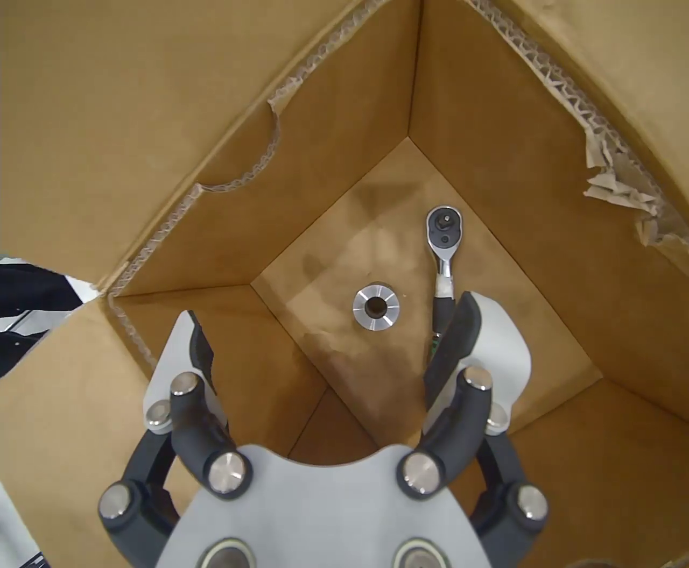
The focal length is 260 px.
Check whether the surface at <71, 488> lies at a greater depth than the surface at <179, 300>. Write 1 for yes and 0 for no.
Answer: 0
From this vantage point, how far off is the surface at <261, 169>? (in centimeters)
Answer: ~14.9 centimeters
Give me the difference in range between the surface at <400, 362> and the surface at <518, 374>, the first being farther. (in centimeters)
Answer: ~18.7 centimeters
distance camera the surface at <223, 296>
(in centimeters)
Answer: ~23.7 centimeters
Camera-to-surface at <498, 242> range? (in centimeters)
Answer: ~23.4 centimeters
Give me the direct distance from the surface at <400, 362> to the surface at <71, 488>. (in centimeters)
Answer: ~24.8 centimeters
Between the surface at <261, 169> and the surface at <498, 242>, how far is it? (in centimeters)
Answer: ~21.1 centimeters
